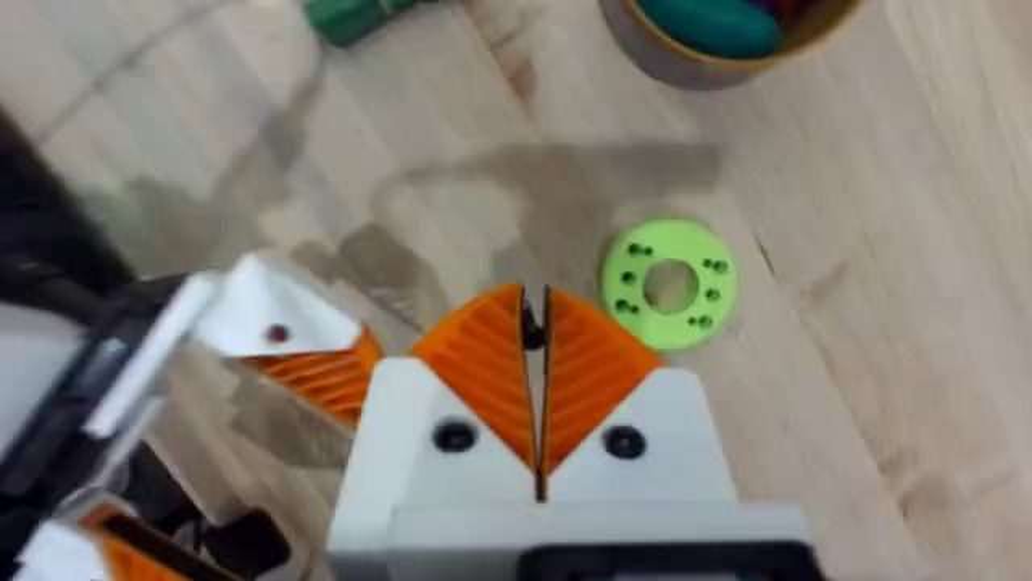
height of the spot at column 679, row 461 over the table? Approx. 305 mm.
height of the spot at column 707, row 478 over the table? Approx. 309 mm.
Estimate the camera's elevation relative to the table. Approx. 400 mm.
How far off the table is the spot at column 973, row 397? Approx. 0 mm.
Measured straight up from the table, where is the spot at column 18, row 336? Approx. 210 mm.
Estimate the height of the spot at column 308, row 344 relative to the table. Approx. 172 mm.
